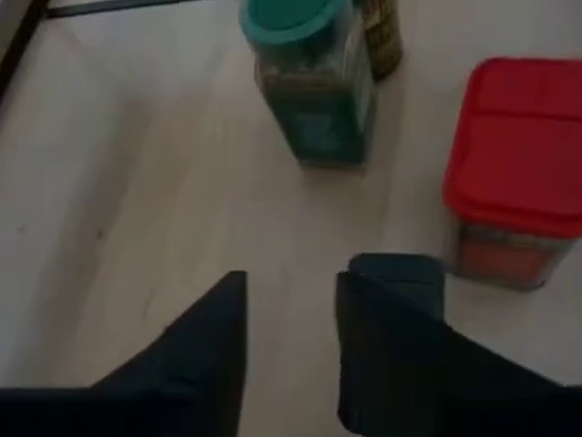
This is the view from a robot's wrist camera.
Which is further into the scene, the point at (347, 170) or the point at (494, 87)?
point at (347, 170)
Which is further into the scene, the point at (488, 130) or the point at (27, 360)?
point at (27, 360)
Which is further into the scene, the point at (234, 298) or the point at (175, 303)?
point at (175, 303)
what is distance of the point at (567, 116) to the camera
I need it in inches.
6.4
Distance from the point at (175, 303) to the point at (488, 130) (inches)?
7.2
